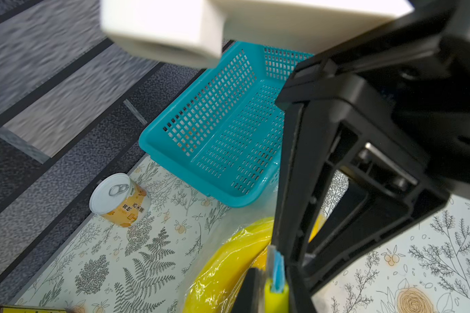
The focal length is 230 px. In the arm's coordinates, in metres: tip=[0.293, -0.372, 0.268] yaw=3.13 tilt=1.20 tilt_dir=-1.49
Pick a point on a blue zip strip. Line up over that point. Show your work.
Blue zip strip: pixel (278, 270)
Going straight down, the gripper lands at: (268, 277)
Gap right in the picture ≈ 0.007 m
Gap up in the picture ≈ -0.002 m
Picture right, in the arm's axes = (cos(yaw), sin(yaw)) = (cos(3.13), sin(3.13)) = (-1.000, 0.012)
Picture up, in the arm's axes = (-sin(yaw), cos(yaw)) = (-0.012, -1.000)
Move = gap right × picture right + gap up × picture up = 0.007 × (-1.000, 0.012) + (-0.002) × (-0.012, -1.000) = (-0.007, 0.002) m
Target = tip + move = (0.293, -0.372) + (-0.007, 0.002) = (0.286, -0.370) m
Distance to move = √((-0.007)² + 0.002²) = 0.007 m
Lined up before the move (within 0.02 m)? 0.007 < 0.02, so yes
